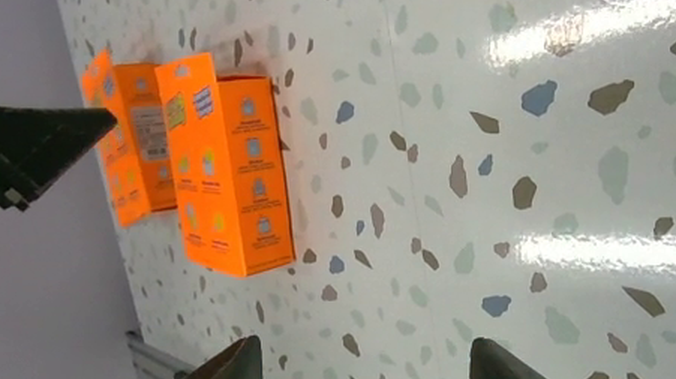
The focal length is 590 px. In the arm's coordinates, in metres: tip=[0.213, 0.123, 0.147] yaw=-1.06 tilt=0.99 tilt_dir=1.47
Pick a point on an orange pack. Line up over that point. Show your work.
Orange pack: pixel (219, 119)
Going straight down, the gripper lands at: (641, 242)
Gap right in the picture: about -0.262 m
Gap up in the picture: about 0.028 m
Picture right, in the arm's axes = (cos(yaw), sin(yaw)) = (cos(-1.06), sin(-1.06)) = (0.489, -0.872)
Picture up, in the arm's axes = (-sin(yaw), cos(yaw)) = (0.872, 0.489)
Move = gap right * picture right + gap up * picture up = -0.262 * (0.489, -0.872) + 0.028 * (0.872, 0.489) = (-0.104, 0.242) m
Goal = tip + move = (0.213, 0.123) + (-0.104, 0.242) = (0.109, 0.365) m
Length of the move = sqrt((-0.104)^2 + 0.242^2) = 0.263 m
Lined up already (within 0.02 m)? 0.263 >= 0.02, so no
